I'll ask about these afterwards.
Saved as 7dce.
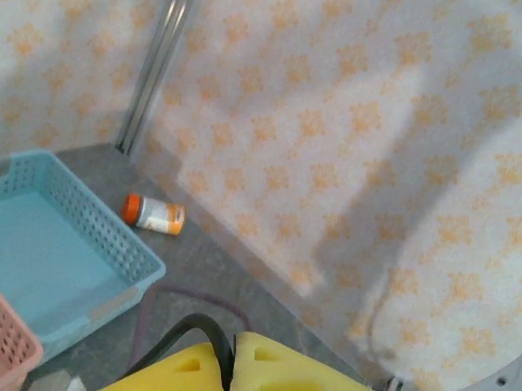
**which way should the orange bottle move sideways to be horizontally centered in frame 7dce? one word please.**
right

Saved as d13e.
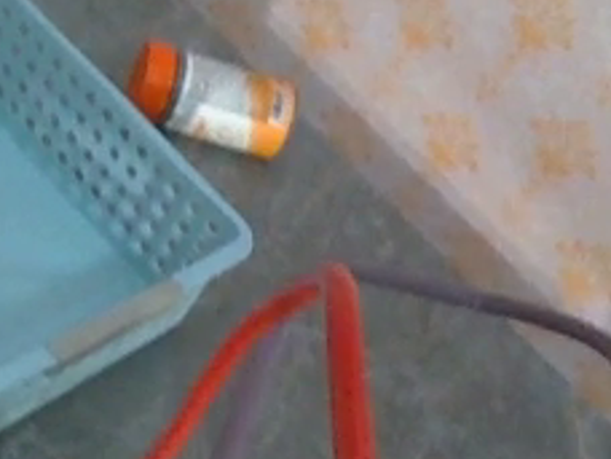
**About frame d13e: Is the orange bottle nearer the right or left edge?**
left

